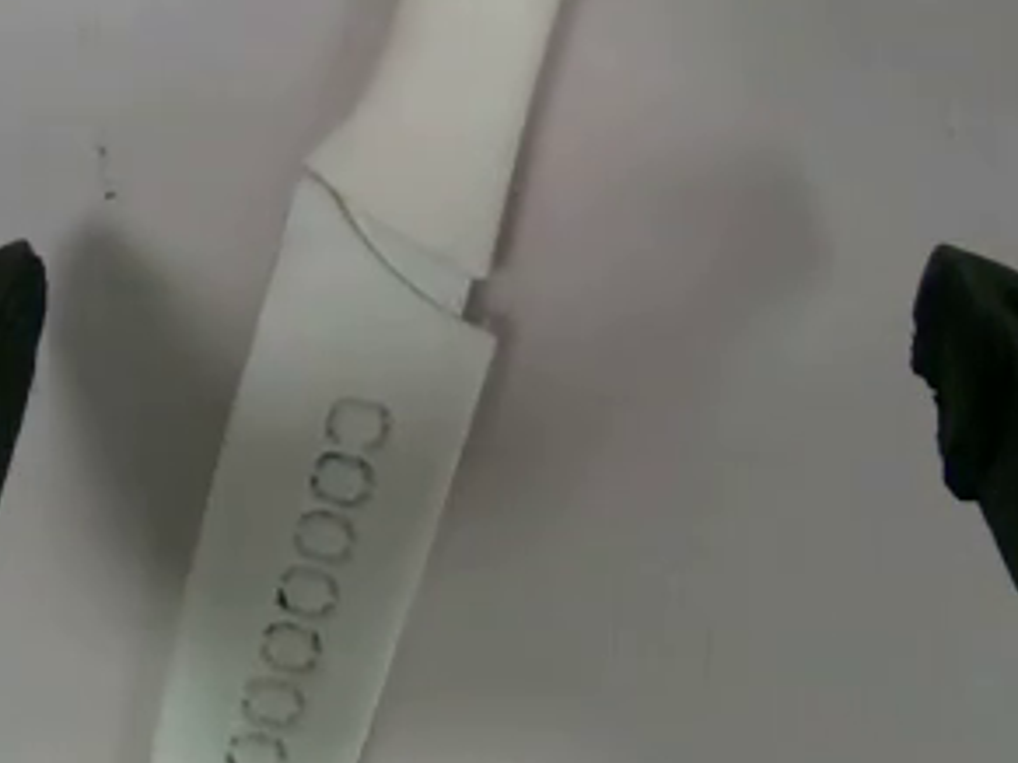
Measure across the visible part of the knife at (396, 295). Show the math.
Actual size ≈ 2.2 cm
Edges: (277, 261), (465, 315)
Size in pixels = √((465 - 277)² + (315 - 261)²) = 196 px
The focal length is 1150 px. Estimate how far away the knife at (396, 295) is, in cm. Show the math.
Depth = focal length × actual size / size in pixels = 1150 × 2.2 / 196 = 12.9 cm
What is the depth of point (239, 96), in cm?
13.4
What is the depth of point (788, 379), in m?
0.139
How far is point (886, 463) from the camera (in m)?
0.140
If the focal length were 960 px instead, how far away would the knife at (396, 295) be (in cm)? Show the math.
Depth = focal length × actual size / size in pixels = 960 × 2.2 / 196 = 10.8 cm
